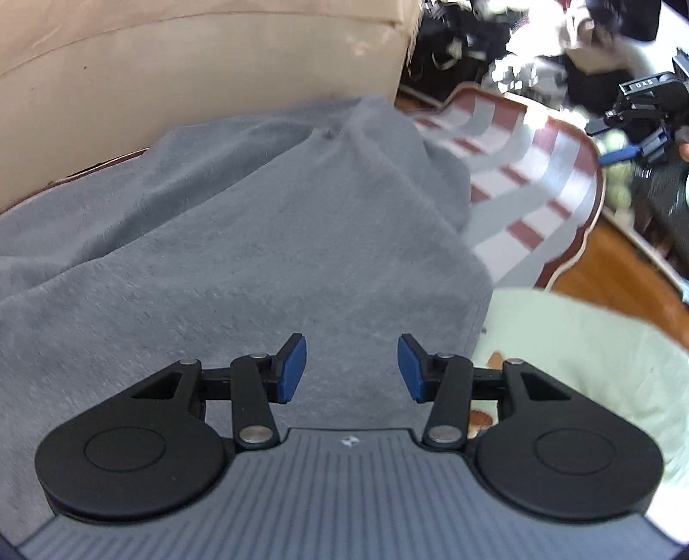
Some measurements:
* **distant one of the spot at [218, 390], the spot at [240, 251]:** the spot at [240, 251]
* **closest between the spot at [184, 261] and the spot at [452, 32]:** the spot at [184, 261]
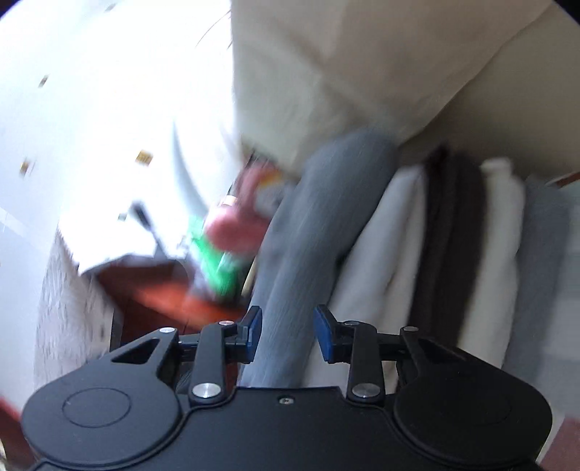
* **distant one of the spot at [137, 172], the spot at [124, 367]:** the spot at [137, 172]
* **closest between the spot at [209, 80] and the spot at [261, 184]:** the spot at [261, 184]
